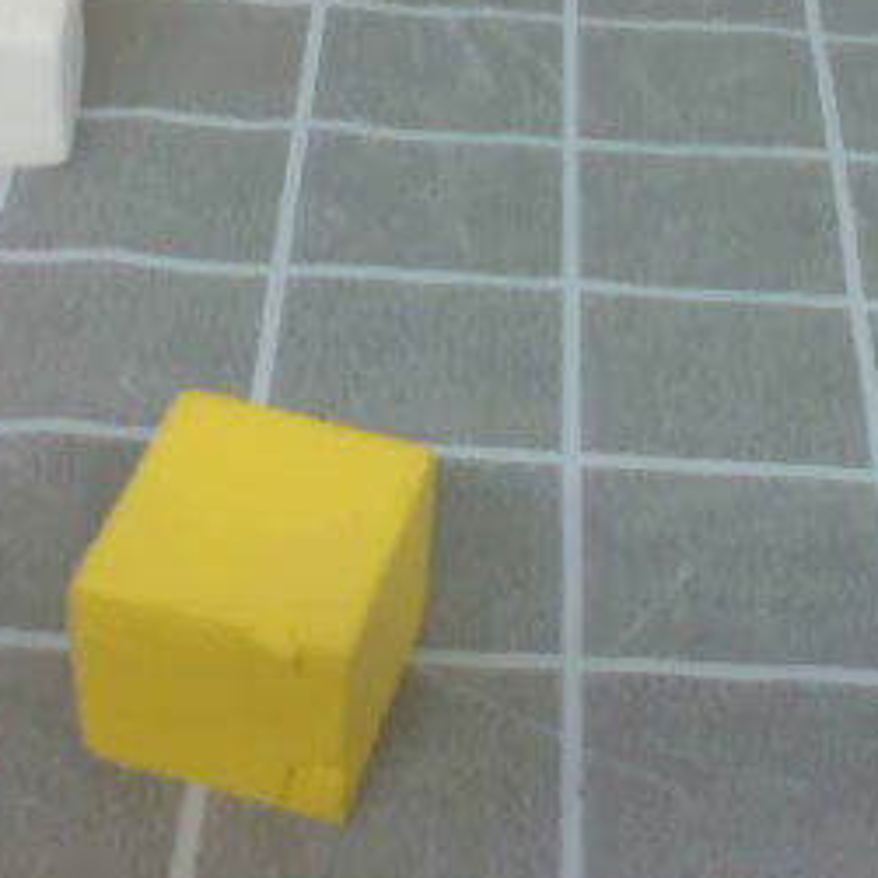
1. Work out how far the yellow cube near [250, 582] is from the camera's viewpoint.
25.1 centimetres.
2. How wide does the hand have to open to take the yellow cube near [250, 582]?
4.3 centimetres.
